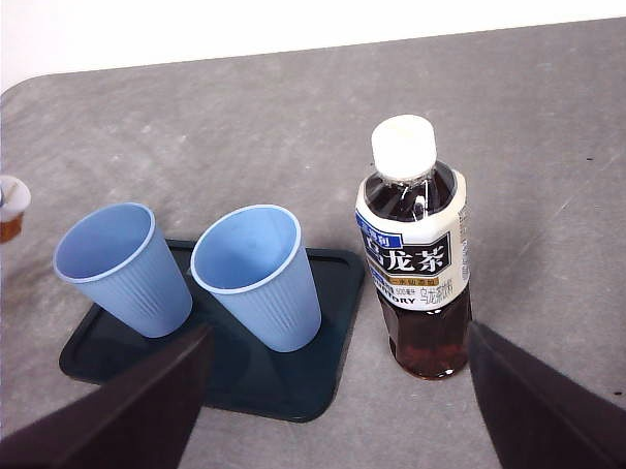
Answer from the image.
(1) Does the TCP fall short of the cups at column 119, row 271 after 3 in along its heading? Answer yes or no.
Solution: yes
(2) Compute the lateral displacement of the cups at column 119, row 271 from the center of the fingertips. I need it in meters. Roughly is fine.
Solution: left by 0.16
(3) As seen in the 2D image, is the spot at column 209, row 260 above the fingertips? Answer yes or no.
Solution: yes
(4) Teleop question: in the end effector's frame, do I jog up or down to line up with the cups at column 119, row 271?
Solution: down
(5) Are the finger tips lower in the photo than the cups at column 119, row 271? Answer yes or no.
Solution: yes
